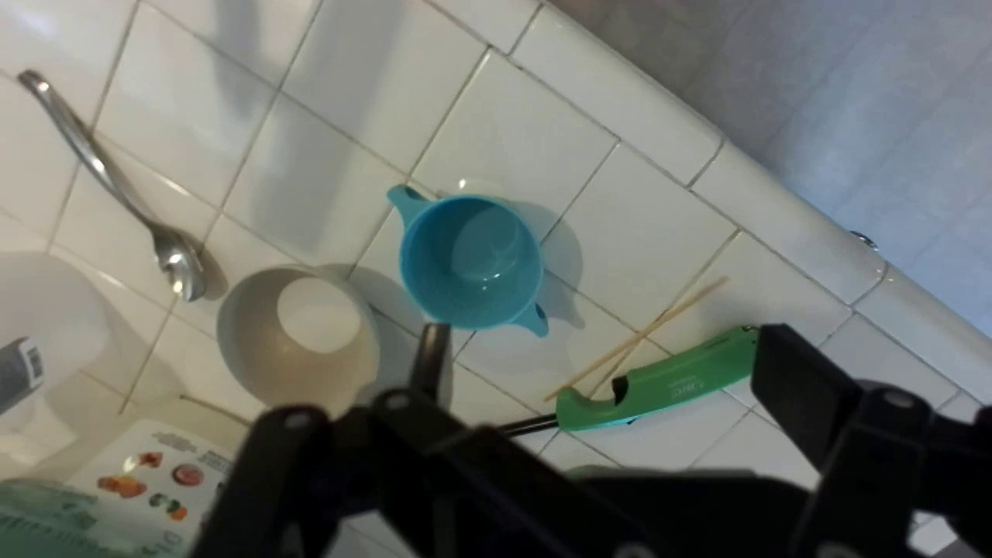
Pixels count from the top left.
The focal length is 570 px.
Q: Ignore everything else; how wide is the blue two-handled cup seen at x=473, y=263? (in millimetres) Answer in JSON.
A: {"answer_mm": 99}
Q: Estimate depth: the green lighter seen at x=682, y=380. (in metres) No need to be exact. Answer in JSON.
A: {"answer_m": 0.44}
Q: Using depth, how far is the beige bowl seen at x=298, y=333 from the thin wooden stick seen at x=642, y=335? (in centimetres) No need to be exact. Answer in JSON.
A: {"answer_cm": 29}
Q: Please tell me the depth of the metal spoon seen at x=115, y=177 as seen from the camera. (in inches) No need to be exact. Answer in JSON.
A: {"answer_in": 18}
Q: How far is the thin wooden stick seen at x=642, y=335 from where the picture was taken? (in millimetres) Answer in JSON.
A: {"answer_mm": 456}
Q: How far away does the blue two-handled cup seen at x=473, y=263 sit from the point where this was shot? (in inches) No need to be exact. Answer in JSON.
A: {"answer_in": 17}
